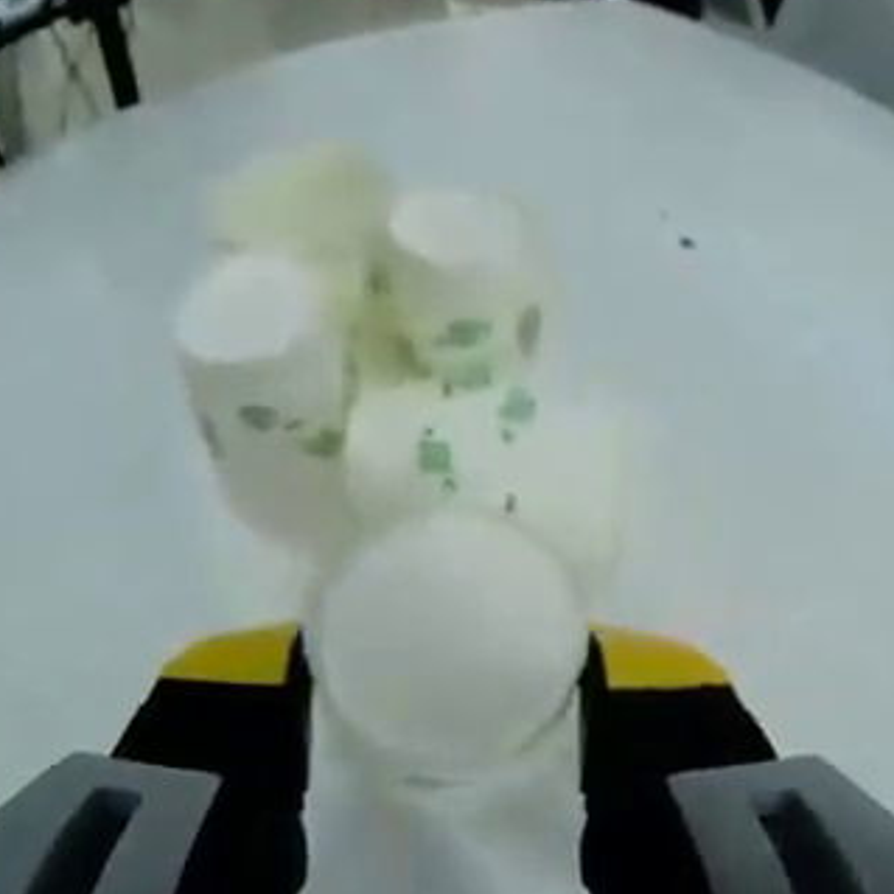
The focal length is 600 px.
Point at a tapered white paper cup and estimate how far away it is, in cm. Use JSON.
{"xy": [262, 348], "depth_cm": 16.3}
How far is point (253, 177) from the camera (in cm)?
22.6
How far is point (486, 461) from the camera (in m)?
0.165
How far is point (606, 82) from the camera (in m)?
0.525
